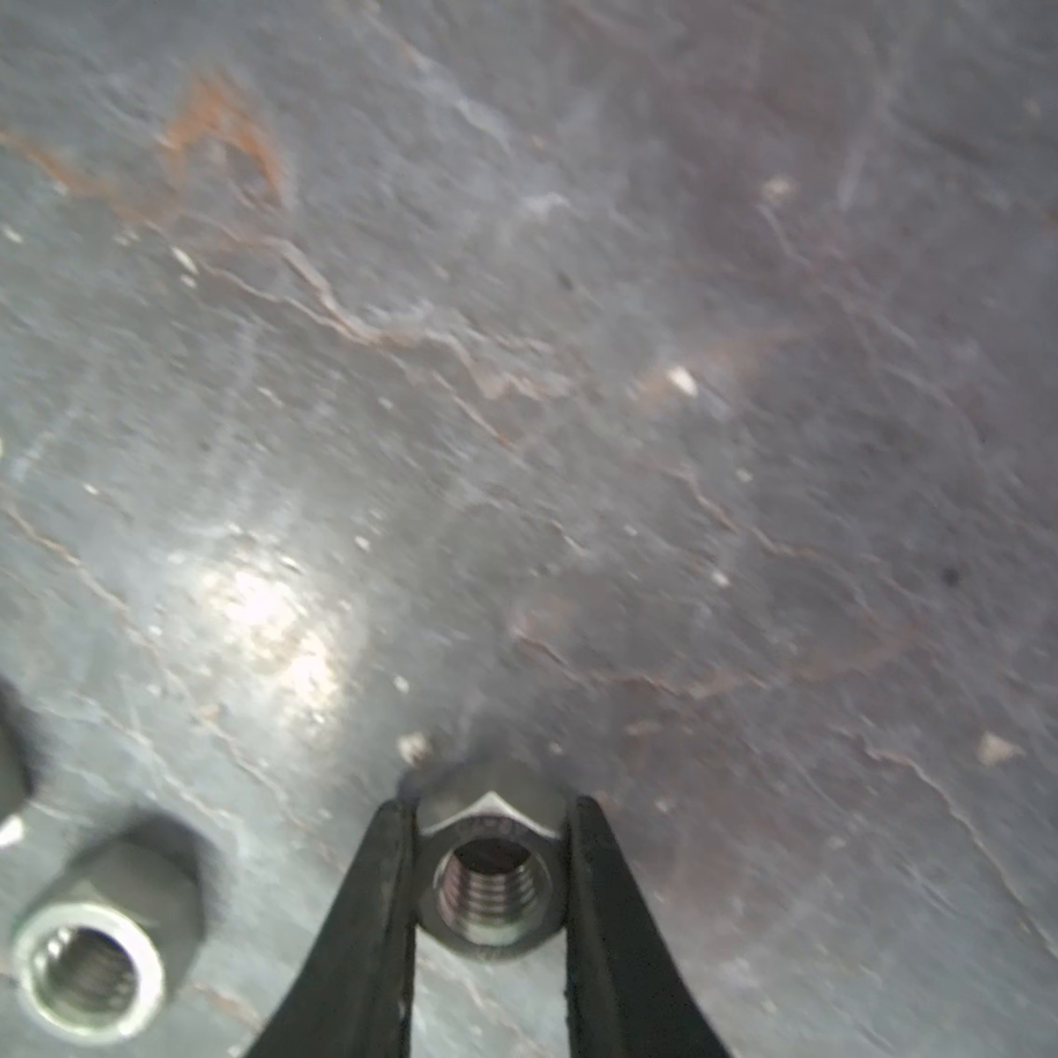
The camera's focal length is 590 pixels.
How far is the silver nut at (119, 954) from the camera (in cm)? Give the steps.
Real size ≈ 2.4 cm
Opposite edges: (43, 897), (173, 994)
Apparent size = √((173 - 43)² + (994 - 897)²) = 162 px
Distance = focal length · real size / apparent size = 590 · 2.4 / 162 = 8.7 cm
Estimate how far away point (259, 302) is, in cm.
8.7
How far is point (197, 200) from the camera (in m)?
0.085
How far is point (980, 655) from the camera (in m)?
0.094
